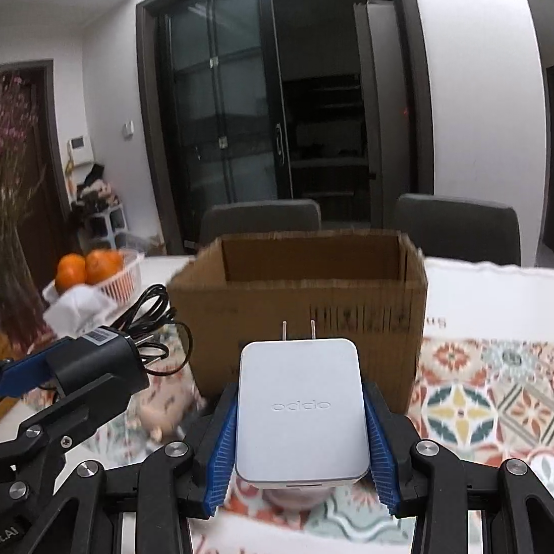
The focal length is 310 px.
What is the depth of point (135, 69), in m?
1.259
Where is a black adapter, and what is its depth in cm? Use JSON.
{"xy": [94, 361], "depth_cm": 10.7}
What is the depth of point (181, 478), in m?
0.068
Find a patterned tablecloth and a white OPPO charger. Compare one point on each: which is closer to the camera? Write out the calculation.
Patterned tablecloth: pixel (548, 406), depth ~ 26.5 cm
White OPPO charger: pixel (301, 411), depth ~ 9.8 cm
Comparison: 9.8 < 26.5
Closer: white OPPO charger
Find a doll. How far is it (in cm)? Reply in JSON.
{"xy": [164, 409], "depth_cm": 29.1}
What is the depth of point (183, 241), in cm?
193.1
